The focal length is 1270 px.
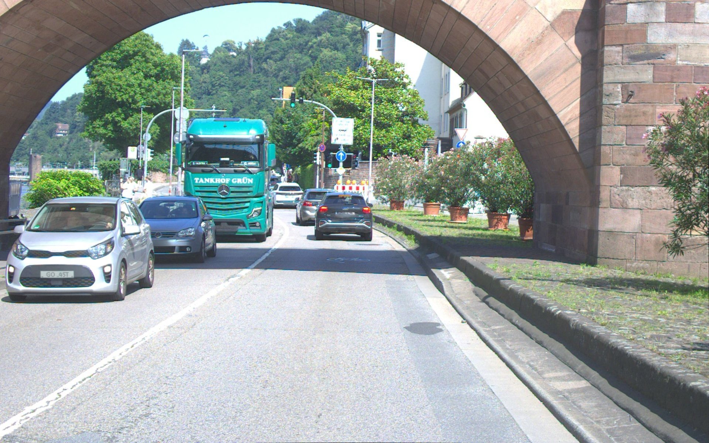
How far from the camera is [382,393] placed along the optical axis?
9985 millimetres

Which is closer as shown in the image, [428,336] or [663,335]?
[663,335]

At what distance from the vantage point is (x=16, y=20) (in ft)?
69.7

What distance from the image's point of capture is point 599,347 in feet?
34.4

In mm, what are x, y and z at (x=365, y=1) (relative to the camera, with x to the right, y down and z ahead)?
(273, -4271, 25251)

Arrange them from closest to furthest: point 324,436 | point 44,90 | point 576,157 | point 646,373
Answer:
point 324,436
point 646,373
point 576,157
point 44,90

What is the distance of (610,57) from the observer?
20.3 m

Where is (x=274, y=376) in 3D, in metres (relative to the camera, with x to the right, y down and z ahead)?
(-0.66, 1.35, 10.74)

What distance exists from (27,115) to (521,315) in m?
15.0

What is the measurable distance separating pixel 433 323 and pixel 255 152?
2455 cm

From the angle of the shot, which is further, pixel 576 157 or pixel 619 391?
pixel 576 157

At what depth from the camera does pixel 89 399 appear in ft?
30.4

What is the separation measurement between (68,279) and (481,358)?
7486 millimetres

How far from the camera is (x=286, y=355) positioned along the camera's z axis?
12.1 metres

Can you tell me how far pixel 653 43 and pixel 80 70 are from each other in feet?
42.5

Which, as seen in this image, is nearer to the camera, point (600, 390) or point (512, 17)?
point (600, 390)

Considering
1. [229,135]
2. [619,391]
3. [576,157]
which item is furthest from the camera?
[229,135]

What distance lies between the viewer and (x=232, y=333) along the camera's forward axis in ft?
45.5

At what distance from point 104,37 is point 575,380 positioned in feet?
58.7

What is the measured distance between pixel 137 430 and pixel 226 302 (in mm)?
9179

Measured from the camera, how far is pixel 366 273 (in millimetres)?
24377

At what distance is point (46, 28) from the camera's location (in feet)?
74.9

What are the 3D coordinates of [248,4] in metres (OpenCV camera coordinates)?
(-2.27, -4.61, 27.63)
